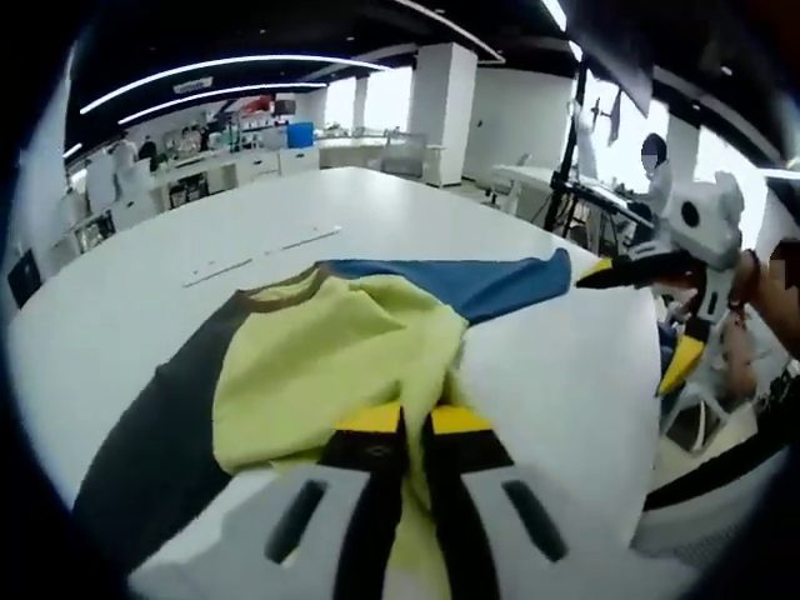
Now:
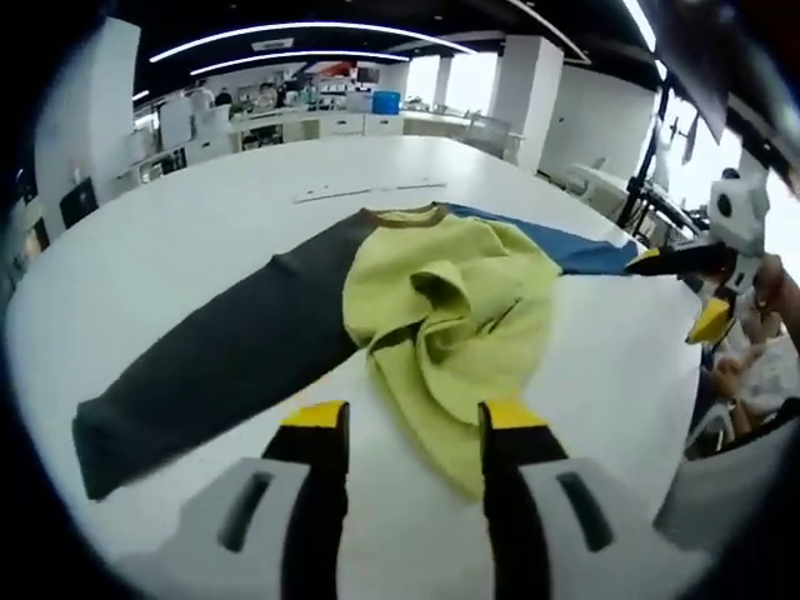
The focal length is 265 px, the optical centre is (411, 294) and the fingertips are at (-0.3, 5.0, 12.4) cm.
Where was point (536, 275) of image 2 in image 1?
[433, 343]
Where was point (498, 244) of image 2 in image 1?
[378, 313]
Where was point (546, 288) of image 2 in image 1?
[447, 356]
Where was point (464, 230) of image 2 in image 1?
[335, 304]
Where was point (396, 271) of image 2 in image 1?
[261, 378]
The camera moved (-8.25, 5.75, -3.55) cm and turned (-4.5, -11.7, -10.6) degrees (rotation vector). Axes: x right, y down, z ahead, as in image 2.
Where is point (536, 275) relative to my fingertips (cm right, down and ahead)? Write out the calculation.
In image 1: (433, 343)
Lens distortion: too large to triangulate
Estimated depth ≈ 28.5 cm
Right of the camera ≈ 14.7 cm
Down from the camera ≈ -2.2 cm
From the fingertips = (right, down, depth) - fingertips = (14.7, -2.2, 28.5) - (-0.3, 5.0, 12.4) = (15.0, -7.2, 16.1) cm
Between the fingers? no
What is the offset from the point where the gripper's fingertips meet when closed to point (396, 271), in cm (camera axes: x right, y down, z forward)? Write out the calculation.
In image 1: (261, 378)
Lens distortion: too large to triangulate
Estimated depth ≈ 25.4 cm
Right of the camera = (x - centre x) × depth / focal length = (396 - 411) × 25.4 / 265 = -1.4 cm
Down from the camera = (y - centre y) × depth / focal length = (271 - 294) × 25.4 / 265 = -2.2 cm
From the fingertips = (right, down, depth) - fingertips = (-1.4, -2.2, 25.4) - (-0.3, 5.0, 12.4) = (-1.1, -7.2, 13.0) cm
Between the fingers? no
